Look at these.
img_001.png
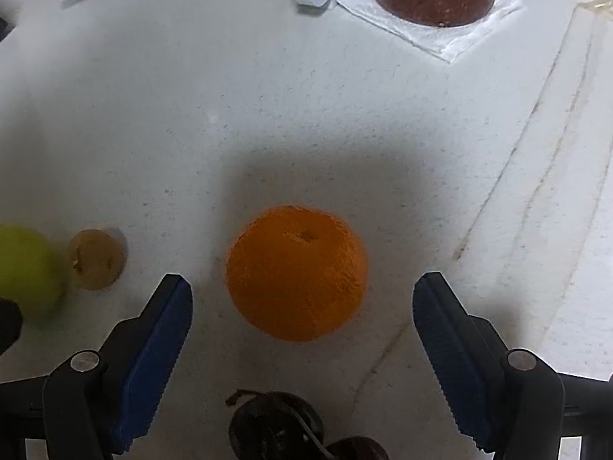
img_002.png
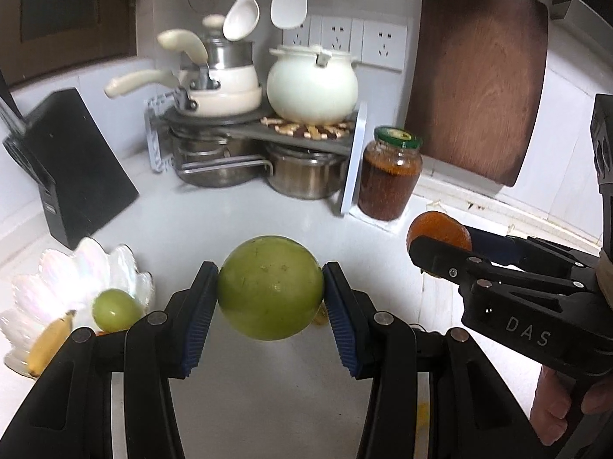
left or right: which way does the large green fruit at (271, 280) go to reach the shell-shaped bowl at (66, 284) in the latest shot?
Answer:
left
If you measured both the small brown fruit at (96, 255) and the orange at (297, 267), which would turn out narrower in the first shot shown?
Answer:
the small brown fruit
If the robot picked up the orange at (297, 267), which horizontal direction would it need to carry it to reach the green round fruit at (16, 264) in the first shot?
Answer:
left
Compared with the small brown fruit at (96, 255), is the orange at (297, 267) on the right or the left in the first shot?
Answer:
right
